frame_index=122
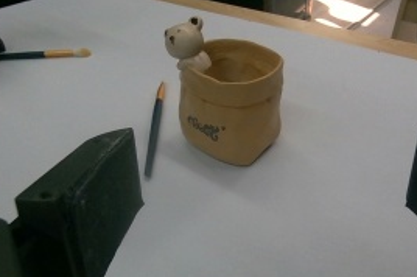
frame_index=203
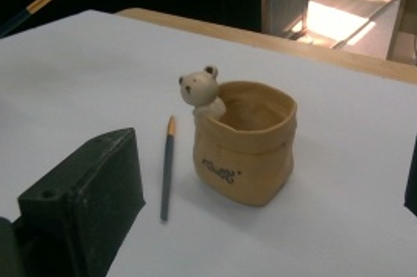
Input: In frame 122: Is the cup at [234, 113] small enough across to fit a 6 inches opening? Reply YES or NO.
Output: YES
